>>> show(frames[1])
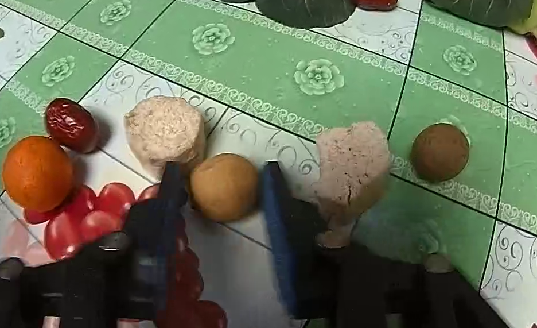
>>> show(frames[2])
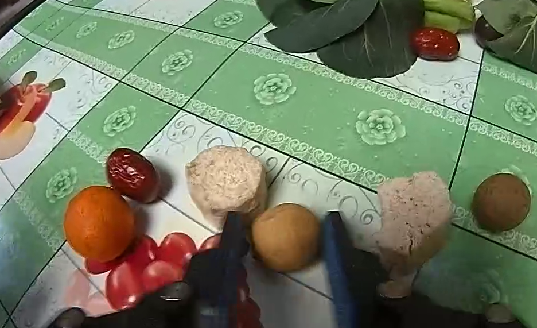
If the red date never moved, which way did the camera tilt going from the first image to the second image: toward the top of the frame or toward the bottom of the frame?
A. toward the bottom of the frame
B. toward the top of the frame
B.
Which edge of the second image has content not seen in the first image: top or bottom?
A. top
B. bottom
A.
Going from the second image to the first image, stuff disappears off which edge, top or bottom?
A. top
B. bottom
A.
